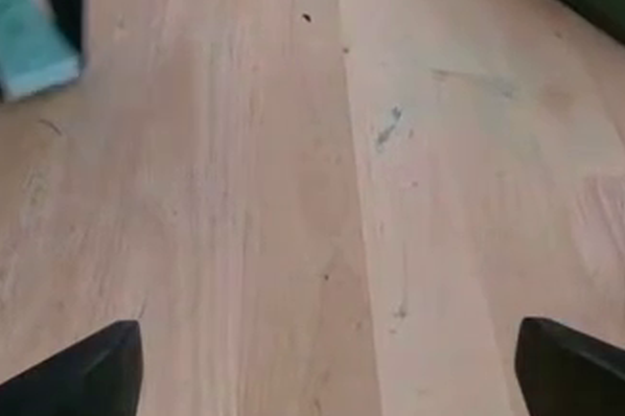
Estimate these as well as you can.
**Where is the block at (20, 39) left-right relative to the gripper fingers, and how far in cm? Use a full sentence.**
To line the gripper up with the block at (20, 39), it needs to move 10.9 cm left.

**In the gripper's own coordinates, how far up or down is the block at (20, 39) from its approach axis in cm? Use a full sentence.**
On the wrist cam picture, the block at (20, 39) is away from where the fingers aim, vertically, by 4.3 cm up.

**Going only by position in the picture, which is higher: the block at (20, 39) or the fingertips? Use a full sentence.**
The block at (20, 39) is higher in the picture.

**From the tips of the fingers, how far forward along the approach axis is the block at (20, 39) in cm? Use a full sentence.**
The forward offset of the block at (20, 39) from the gripper's fingertips along the approach axis is 16.3 cm.

